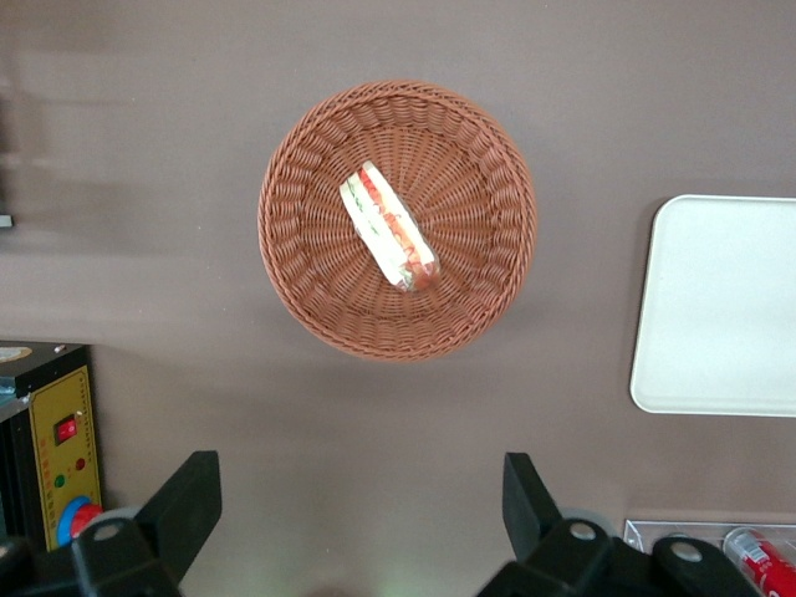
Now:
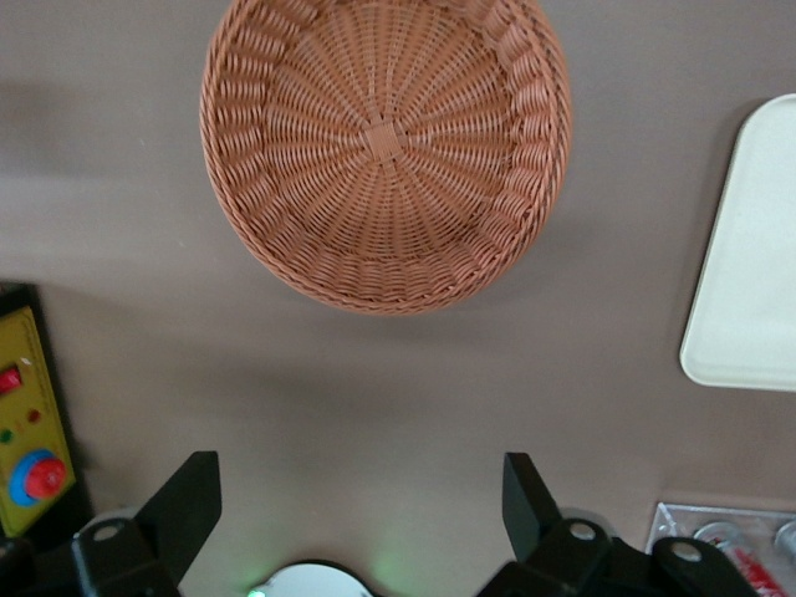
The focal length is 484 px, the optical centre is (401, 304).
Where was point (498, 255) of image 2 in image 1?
[486, 312]
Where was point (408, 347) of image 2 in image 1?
[413, 391]
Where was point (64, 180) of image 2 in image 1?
[129, 258]
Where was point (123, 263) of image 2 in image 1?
[172, 325]
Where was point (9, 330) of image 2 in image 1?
[70, 384]
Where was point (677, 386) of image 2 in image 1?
[630, 415]
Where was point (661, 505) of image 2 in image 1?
[628, 522]
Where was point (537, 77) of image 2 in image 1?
[510, 183]
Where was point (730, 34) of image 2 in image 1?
[639, 155]
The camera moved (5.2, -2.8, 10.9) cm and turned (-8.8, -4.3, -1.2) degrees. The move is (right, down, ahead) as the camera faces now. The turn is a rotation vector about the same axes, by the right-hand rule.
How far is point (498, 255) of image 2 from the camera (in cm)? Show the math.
In image 1: (486, 312)
Lens distortion: small
Without the rotation = (486, 312) rotated by (8.8, 4.3, 1.2) degrees = (526, 239)
Shift in x = 526 - 498 = 28 px
Pixels from centre = 526 - 401 = 125 px
Depth = (focal length · move right - pixels from centre · move ahead) / shift = (484 · 5.2 - 125 · 10.9) / 28 = (2516.8 - 1362.5) / 28 = 1154.3 / 28 = 41.2 cm
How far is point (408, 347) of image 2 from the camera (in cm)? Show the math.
In image 1: (413, 391)
Lens distortion: small
Without the rotation = (413, 391) rotated by (8.8, 4.3, 1.2) degrees = (448, 317)
Shift in x = 448 - 408 = 40 px
Pixels from centre = 448 - 401 = 47 px
Depth = (focal length · move right - pixels from centre · move ahead) / shift = (484 · 5.2 - 47 · 10.9) / 40 = (2516.8 - 512.3) / 40 = 2004.5 / 40 = 50.1 cm
